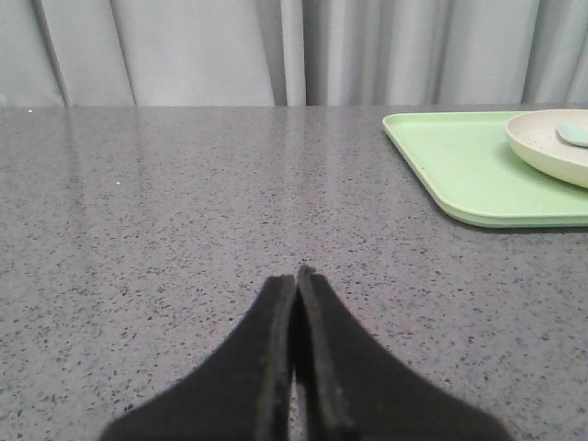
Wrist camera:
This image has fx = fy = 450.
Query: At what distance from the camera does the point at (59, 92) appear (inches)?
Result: 24.7 in
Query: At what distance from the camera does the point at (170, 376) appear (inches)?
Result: 7.7 in
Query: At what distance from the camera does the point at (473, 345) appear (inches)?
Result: 8.3 in
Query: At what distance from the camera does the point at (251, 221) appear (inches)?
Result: 12.7 in
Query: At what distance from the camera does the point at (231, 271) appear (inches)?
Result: 10.5 in
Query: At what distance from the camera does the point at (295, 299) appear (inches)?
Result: 4.3 in
